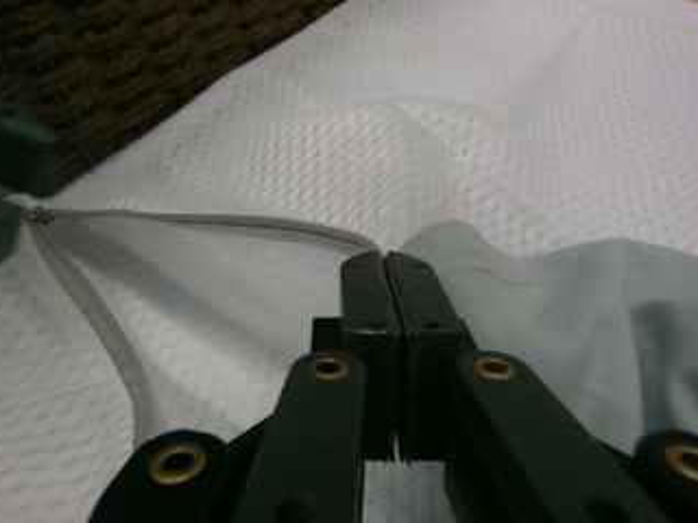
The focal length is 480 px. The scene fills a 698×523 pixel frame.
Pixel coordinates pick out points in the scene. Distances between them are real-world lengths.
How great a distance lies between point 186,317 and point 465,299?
0.10 m

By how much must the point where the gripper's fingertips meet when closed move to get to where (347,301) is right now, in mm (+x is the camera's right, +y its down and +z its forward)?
(-7, 1, -24)

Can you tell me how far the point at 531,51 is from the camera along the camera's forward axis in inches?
10.50

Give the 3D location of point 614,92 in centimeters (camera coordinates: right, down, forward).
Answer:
(13.5, -8.6, 24.3)

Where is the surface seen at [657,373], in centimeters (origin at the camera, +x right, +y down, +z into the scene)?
(7.4, 2.7, 11.4)

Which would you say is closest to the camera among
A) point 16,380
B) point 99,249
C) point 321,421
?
point 321,421

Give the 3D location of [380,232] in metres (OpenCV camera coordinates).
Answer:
(0.012, -0.011, 0.185)

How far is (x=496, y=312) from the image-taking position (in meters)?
0.14

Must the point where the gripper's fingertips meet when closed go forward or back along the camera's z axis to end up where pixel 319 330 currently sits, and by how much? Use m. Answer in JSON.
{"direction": "back", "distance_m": 0.022}

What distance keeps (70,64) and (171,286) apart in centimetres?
9.8

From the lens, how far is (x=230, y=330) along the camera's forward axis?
0.16 meters

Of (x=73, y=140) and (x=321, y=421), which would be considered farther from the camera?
(x=73, y=140)

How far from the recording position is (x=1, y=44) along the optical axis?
161mm

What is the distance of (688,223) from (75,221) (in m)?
0.24

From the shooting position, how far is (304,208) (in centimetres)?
19.2

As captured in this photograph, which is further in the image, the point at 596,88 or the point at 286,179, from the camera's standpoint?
the point at 596,88

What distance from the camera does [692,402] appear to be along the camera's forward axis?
0.11m

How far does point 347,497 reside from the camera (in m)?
0.05

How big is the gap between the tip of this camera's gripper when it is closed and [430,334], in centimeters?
3.5

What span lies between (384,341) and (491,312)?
7.5cm

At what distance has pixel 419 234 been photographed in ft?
0.60

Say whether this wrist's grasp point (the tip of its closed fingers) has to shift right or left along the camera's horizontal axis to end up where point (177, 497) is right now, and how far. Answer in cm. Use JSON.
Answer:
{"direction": "left", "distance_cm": 2.5}

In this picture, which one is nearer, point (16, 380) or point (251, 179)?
point (16, 380)

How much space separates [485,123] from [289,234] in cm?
11.5

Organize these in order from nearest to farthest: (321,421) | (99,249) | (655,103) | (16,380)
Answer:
(321,421), (16,380), (99,249), (655,103)

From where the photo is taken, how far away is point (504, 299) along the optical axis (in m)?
0.15

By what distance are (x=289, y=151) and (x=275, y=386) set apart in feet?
0.36
